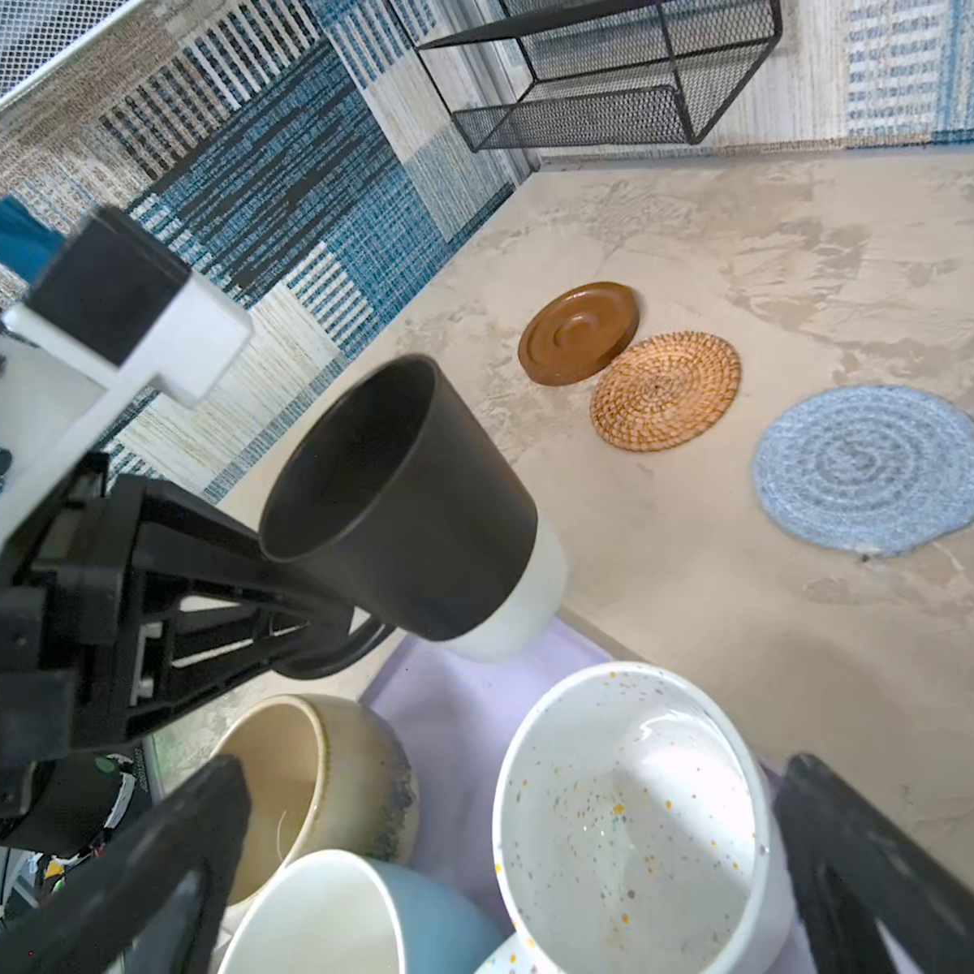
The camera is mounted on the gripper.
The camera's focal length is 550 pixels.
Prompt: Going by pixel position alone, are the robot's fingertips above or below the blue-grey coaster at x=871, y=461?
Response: The robot's fingertips appear below the blue-grey coaster at x=871, y=461 in the image.

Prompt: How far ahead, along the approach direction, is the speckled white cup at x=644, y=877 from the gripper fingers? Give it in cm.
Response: Roughly 7.9 cm ahead of the tips.

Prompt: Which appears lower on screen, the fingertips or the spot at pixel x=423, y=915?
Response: The spot at pixel x=423, y=915 is lower in the picture.

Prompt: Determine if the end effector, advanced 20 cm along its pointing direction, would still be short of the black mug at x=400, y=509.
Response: No.

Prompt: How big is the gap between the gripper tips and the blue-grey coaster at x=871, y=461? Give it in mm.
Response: 283 mm.

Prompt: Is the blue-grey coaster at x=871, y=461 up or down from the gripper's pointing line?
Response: Move the gripper down.

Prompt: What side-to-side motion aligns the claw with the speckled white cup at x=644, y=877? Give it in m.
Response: Estimate: 0.059 m right.

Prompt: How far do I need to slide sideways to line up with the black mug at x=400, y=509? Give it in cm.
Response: Approximately 3.4 cm left.

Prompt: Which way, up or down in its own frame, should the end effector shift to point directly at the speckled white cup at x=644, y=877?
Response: It's down.

